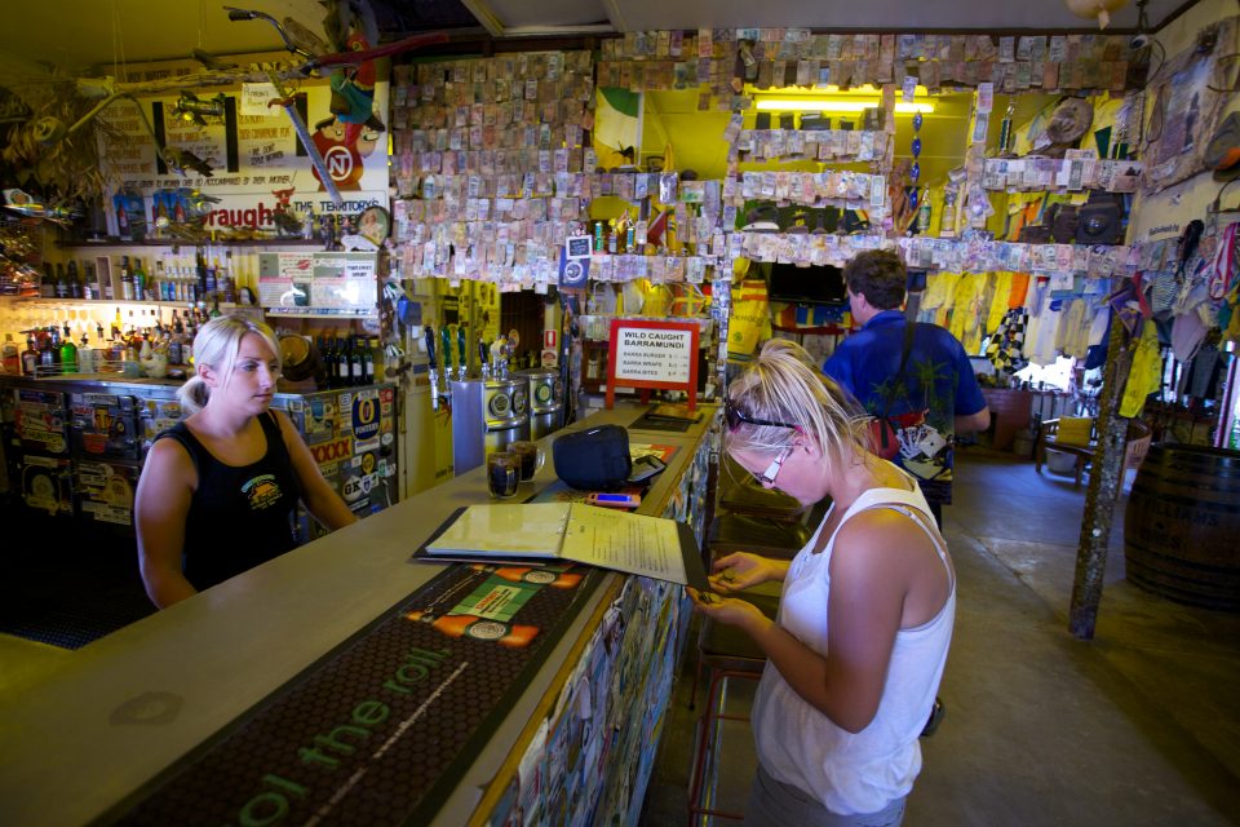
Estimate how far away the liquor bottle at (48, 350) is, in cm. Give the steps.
Opposite edges: (47, 327), (50, 374)
Physical size ≈ 36.2 cm
Size in pixels = √((50 - 47)² + (374 - 327)²) = 47 px
Focal length ≈ 590 px
Distance = focal length × physical size / size in pixels = 590 × 36.2 / 47 = 454.4 cm
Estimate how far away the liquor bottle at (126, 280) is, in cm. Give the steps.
Opposite edges: (123, 255), (125, 300)
Physical size ≈ 36.3 cm
Size in pixels = √((125 - 123)² + (300 - 255)²) = 45 px
Distance = focal length × physical size / size in pixels = 590 × 36.3 / 45 = 475.9 cm
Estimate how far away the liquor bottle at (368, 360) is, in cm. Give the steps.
Opposite edges: (366, 341), (369, 384)
Physical size ≈ 31.0 cm
Size in pixels = √((369 - 366)² + (384 - 341)²) = 43 px
Distance = focal length × physical size / size in pixels = 590 × 31.0 / 43 = 425.3 cm
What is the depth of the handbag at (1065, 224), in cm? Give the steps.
Opposite edges: (1064, 204), (1064, 243)
Physical size ≈ 23.2 cm
Size in pixels = 243 - 204 = 39 px
Distance = focal length × physical size / size in pixels = 590 × 23.2 / 39 = 351.0 cm
